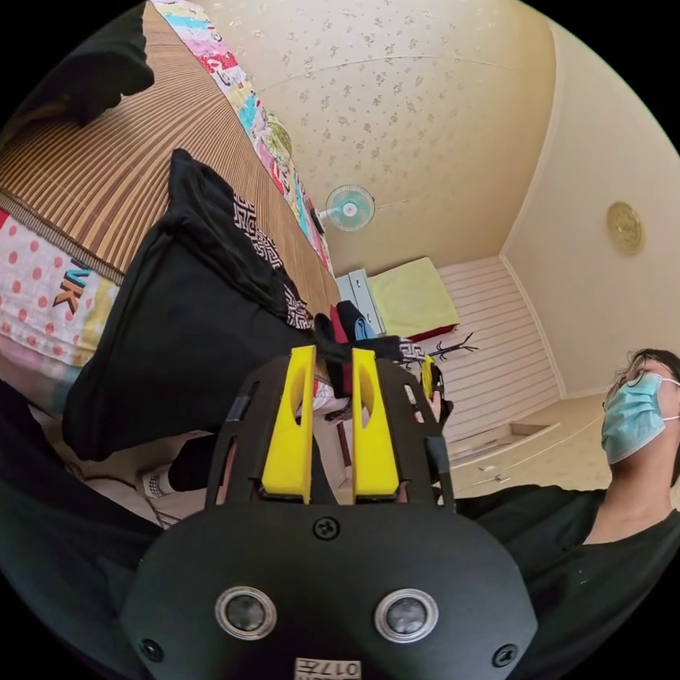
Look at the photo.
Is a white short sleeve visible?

No.

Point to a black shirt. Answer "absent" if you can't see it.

[183, 338]

